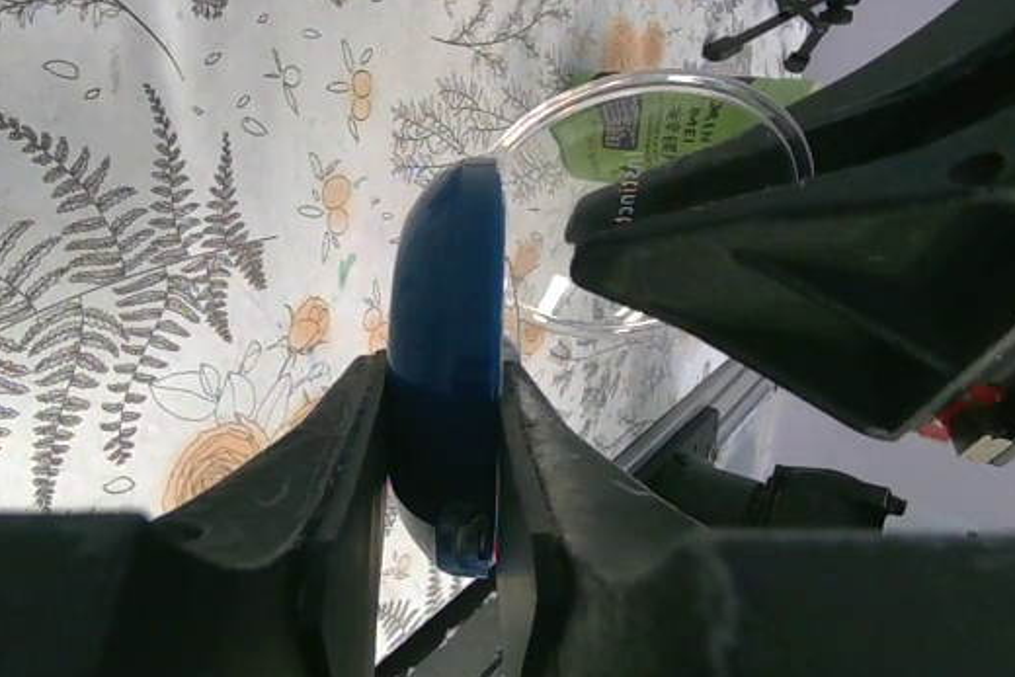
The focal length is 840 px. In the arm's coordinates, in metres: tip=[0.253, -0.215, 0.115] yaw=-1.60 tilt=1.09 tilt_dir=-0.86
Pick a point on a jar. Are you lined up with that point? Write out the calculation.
Jar: pixel (444, 281)
Going straight down, the gripper lands at: (94, 287)
Gap right in the image ~ -0.009 m, ignoring height (the point only appears right of the landing spot because of the viewpoint)
Gap up in the image ~ 0.020 m
Image right, in the arm's axes = (cos(yaw), sin(yaw)) = (cos(-1.60), sin(-1.60)) = (-0.029, -1.000)
Image up, in the arm's axes = (-sin(yaw), cos(yaw)) = (1.000, -0.029)
Move = gap right * image right + gap up * image up = -0.009 * (-0.029, -1.000) + 0.020 * (1.000, -0.029) = (0.020, 0.008) m
New position = tip + move = (0.253, -0.215) + (0.020, 0.008) = (0.273, -0.207) m
Distance to move = sqrt(0.020**2 + 0.008**2) = 0.022 m
Lined up (within 0.02 m)? 0.022 >= 0.02, so no
